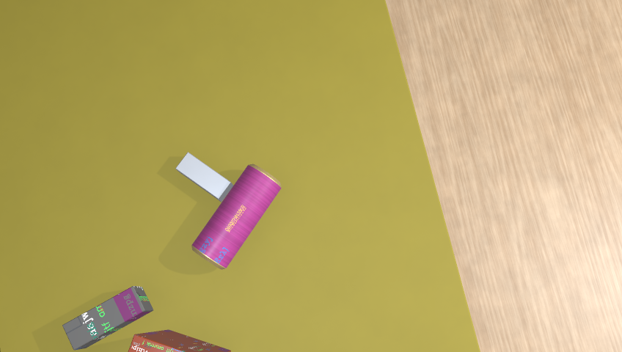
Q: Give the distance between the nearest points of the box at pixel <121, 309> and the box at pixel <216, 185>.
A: 5.9 inches
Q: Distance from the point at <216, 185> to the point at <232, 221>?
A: 2.5 inches
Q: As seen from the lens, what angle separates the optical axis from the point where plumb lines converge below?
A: 12 degrees
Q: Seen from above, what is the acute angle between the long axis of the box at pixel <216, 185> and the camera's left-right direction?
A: 35 degrees
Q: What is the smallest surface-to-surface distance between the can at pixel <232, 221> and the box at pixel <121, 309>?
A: 3.3 inches
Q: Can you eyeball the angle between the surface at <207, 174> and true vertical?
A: 90 degrees
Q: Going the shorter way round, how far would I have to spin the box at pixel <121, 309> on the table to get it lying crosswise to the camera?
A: 29 degrees
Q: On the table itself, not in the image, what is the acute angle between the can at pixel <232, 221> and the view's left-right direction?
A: 56 degrees
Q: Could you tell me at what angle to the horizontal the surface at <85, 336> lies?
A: 0 degrees
